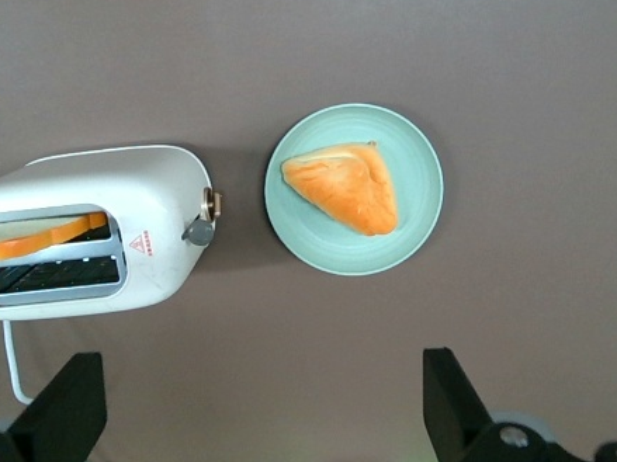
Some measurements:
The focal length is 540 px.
If the hand keeps moving straight where it points, how far until the fingertips are level with the triangular pastry, in inches? No need to be exact.
17
Distance from the end of the fingers to the small grey button, please. Give it in inches. No need to be exact.
14
What forward distance along the tool axis separates the fingertips from the cream-white toaster, in inches? No need to be exact.
13
What's the lateral misalignment of the triangular pastry relative to the jaws, in inches? No need to be exact. Use signs: + is right.
2
Please report the left/right offset of the cream-white toaster from the gripper. Give it in inches. No need to be exact. Count right as positive.
-5
